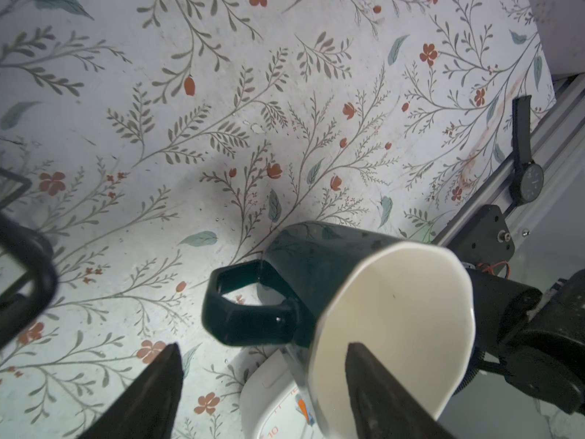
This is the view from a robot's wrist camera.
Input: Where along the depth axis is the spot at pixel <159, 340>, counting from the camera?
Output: approx. 17cm
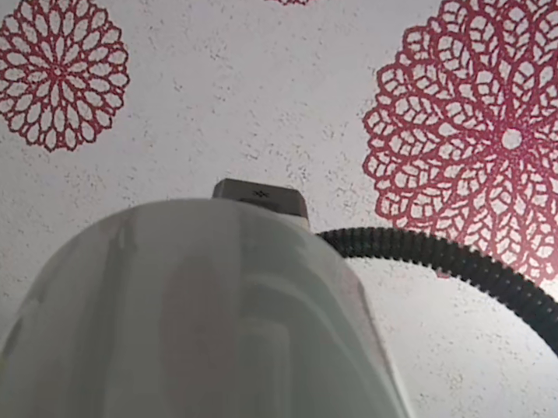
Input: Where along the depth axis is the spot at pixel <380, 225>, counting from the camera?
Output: approx. 75cm
